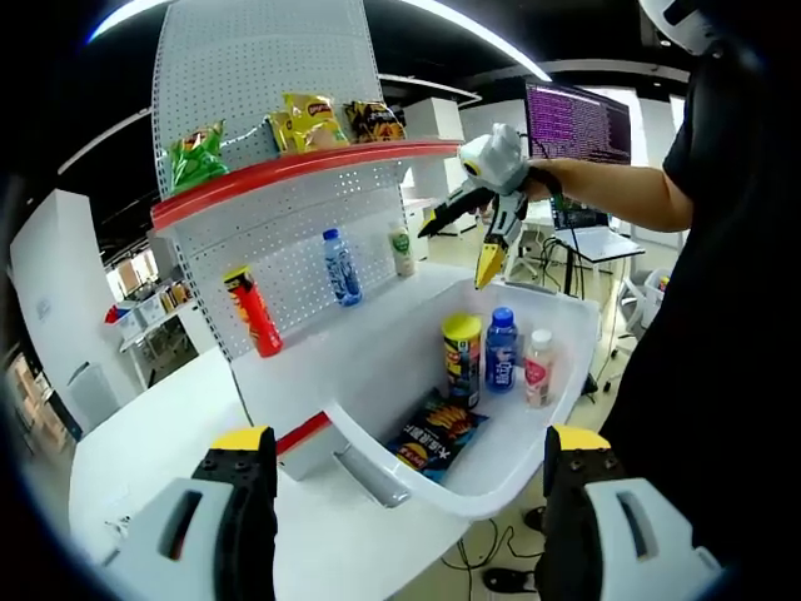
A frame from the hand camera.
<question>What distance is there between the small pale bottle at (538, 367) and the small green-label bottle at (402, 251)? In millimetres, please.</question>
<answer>Approximately 512 mm.</answer>
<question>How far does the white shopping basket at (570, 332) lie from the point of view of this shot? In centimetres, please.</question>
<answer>Approximately 42.5 cm.</answer>
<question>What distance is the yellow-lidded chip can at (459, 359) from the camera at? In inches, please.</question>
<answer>Approximately 17.9 in.</answer>
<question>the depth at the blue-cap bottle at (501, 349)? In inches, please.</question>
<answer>Approximately 18.7 in.</answer>
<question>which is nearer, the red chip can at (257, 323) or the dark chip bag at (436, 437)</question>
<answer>The dark chip bag.</answer>
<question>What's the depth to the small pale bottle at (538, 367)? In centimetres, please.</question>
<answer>Approximately 43.6 cm.</answer>
